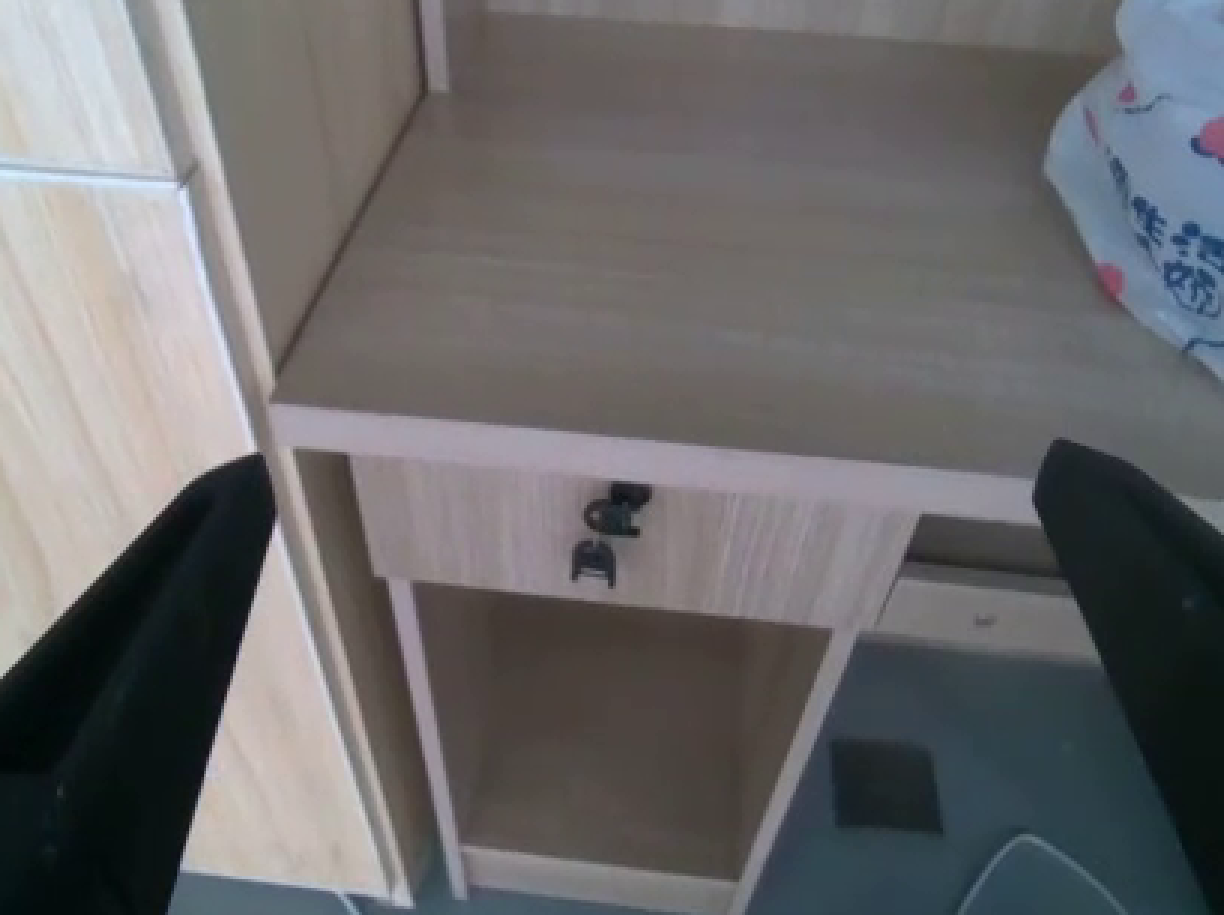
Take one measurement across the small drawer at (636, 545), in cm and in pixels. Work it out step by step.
Actual size ≈ 26.4 cm
Endpoints: (363, 516), (890, 572)
Apparent size = √((890 - 363)² + (572 - 516)²) = 530 px
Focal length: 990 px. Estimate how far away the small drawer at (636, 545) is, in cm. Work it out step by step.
Depth = focal length × actual size / apparent size = 990 × 26.4 / 530 = 49.3 cm
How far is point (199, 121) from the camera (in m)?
0.357
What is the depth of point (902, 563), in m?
0.496
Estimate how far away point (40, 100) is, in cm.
34.3
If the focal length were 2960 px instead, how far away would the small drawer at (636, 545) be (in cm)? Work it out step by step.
Depth = focal length × actual size / apparent size = 2960 × 26.4 / 530 = 147.4 cm
